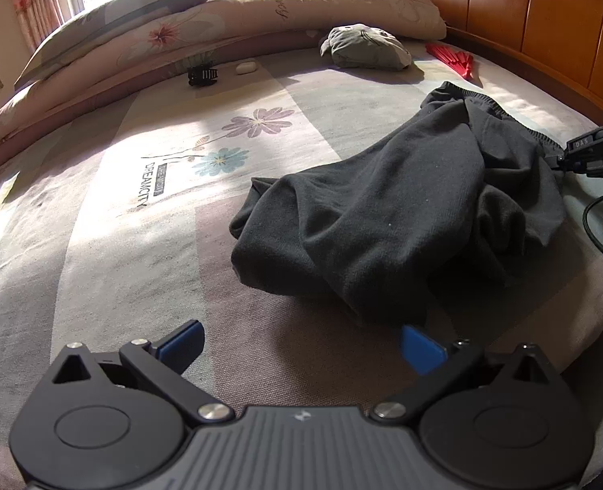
Calculate the distance from the red folding fan at pixel [454, 60] to the black hair clip at pixel [202, 75]. Answer: Looks like 0.640 metres.
what is distance of the red folding fan at pixel [454, 60] to the camera Answer: Looks like 0.604 metres.
How far back from the flowered bedsheet at pixel [144, 222] is the black hair clip at pixel [202, 75] along the optical axis? Answer: About 0.291 metres.
How distant is the pillows at pixel [184, 25] from point [266, 363]? Answer: About 0.822 metres apart.
Quick one: depth of point [125, 335]? Answer: Looks like 0.209 metres.
I'd like the distance from the camera to the grey plush cushion at pixel [366, 46]. Answer: It's 0.524 metres away.
